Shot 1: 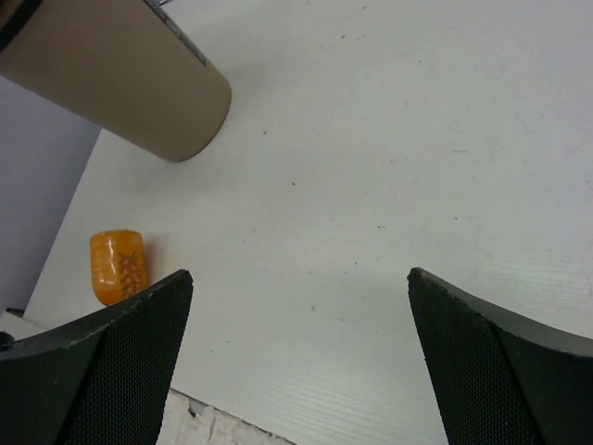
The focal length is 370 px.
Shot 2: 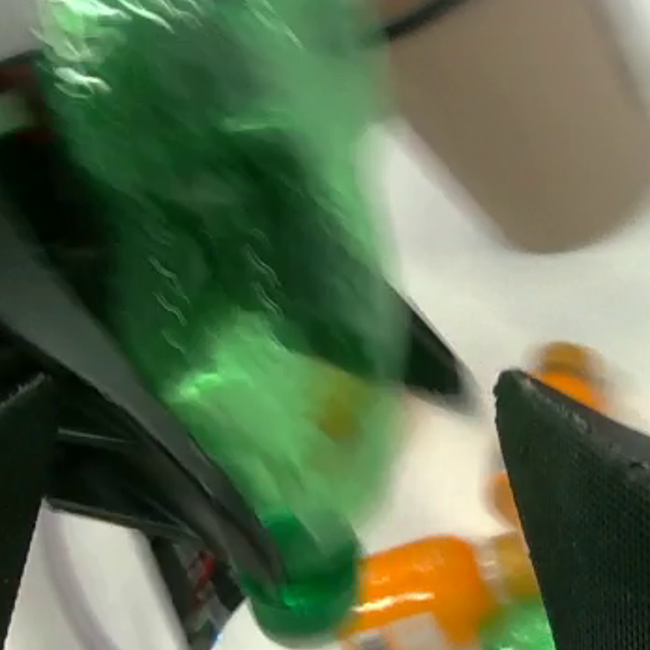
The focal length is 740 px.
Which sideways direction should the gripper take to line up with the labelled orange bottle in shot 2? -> right
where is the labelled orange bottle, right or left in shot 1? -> left
